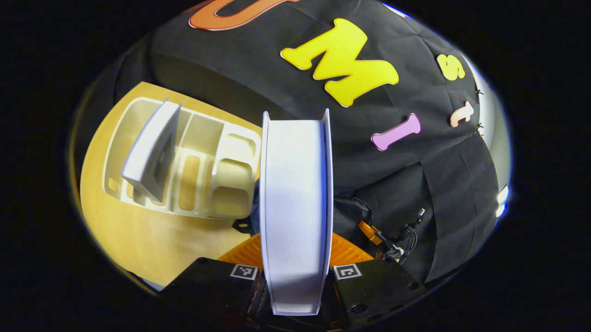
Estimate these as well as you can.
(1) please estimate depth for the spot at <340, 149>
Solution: About 66.4 centimetres.
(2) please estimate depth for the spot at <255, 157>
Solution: About 31.9 centimetres.
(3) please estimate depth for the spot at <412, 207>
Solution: About 68.7 centimetres.
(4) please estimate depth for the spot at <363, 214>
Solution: About 40.4 centimetres.
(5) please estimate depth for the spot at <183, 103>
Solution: About 36.2 centimetres.
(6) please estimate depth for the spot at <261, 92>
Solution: About 41.5 centimetres.
